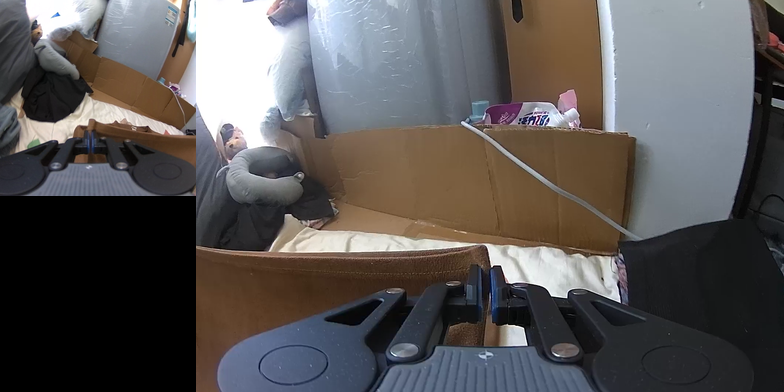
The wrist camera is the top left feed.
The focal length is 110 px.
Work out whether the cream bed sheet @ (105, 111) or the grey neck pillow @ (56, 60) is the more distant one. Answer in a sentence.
The cream bed sheet, it's more distant.

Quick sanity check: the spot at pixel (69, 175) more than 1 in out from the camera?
Yes

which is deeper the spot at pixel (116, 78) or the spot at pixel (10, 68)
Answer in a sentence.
The spot at pixel (116, 78) sits farther back.

